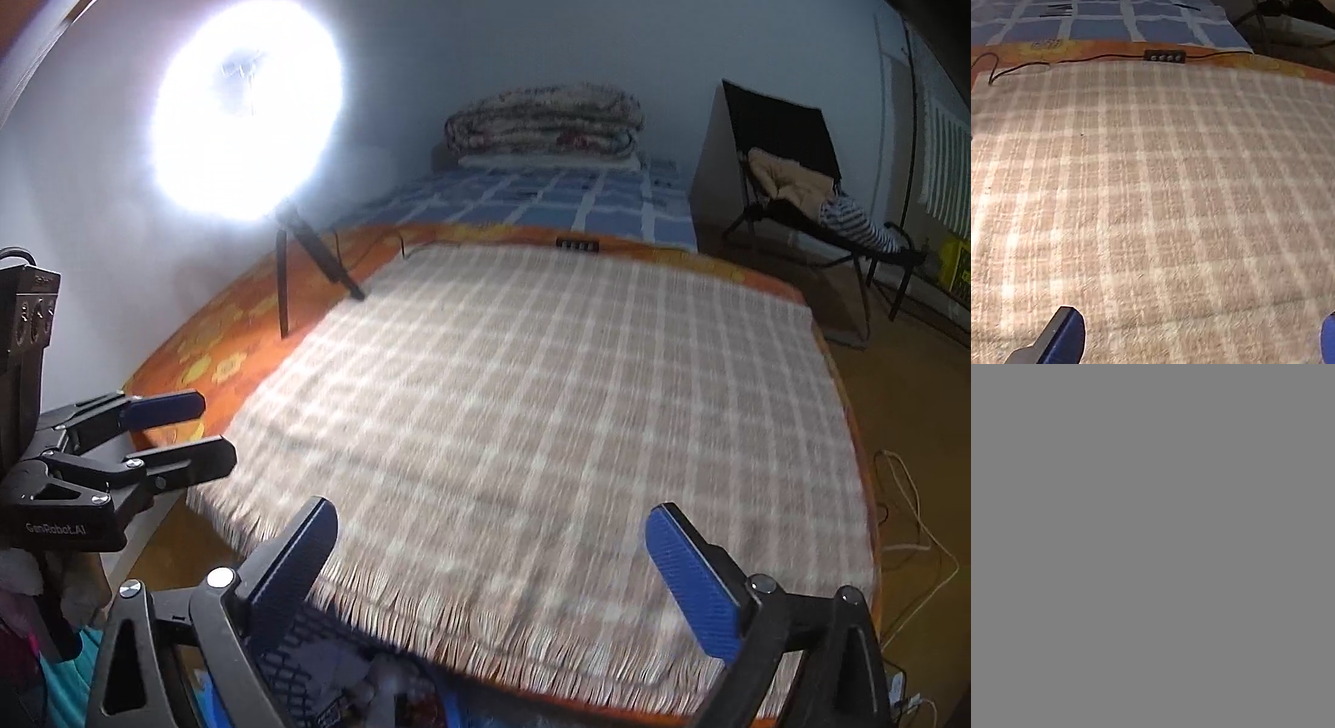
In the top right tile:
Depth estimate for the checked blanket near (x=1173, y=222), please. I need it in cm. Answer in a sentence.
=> The checked blanket near (x=1173, y=222) has a depth from the camera of 32.9cm.
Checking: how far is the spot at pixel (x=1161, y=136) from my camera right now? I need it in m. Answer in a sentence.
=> In camera coordinates, the spot at pixel (x=1161, y=136) has a depth of 0.426m.
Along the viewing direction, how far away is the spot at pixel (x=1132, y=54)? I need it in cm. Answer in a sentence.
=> The estimated depth of the spot at pixel (x=1132, y=54) from the camera is 61.1cm.
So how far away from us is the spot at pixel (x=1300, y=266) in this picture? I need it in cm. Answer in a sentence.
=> The spot at pixel (x=1300, y=266) appears at a camera distance of 30.3cm.
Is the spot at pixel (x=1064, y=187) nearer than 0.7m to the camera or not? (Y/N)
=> Y.
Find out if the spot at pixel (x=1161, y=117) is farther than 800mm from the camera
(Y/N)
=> N.
